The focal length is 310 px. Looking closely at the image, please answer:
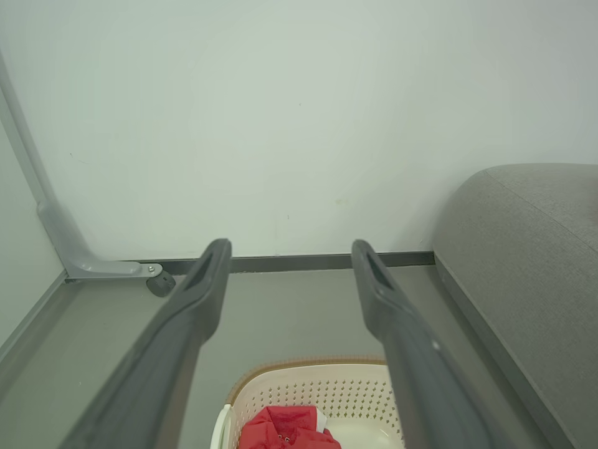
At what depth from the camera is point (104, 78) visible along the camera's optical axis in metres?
0.53

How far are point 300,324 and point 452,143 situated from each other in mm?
524

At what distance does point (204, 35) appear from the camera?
0.52 meters

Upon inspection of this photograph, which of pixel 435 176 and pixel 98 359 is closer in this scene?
pixel 98 359

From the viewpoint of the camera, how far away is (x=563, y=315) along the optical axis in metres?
0.43

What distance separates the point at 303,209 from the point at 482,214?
1.225 feet

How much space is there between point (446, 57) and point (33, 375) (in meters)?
0.99

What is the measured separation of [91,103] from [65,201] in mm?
237

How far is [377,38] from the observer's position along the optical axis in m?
0.55

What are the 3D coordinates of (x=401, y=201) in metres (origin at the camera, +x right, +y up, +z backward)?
(0.251, 0.054, -0.749)

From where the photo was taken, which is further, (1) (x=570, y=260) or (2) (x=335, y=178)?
(2) (x=335, y=178)

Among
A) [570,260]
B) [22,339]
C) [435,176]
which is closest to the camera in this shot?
[570,260]

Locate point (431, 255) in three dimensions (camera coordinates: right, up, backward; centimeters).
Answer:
(37.2, -8.9, -85.4)

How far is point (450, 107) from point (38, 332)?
965 millimetres

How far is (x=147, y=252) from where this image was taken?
0.74 metres

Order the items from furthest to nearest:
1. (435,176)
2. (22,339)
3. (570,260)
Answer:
1. (435,176)
2. (22,339)
3. (570,260)

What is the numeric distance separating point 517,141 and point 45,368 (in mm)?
1100

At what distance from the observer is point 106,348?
1.943ft

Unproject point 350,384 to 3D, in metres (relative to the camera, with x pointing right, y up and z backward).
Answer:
(0.083, -0.255, -0.471)

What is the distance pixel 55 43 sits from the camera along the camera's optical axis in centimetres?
49.4

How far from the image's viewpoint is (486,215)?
1.941ft

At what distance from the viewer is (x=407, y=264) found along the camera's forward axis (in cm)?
86.0

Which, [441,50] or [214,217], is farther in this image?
[214,217]
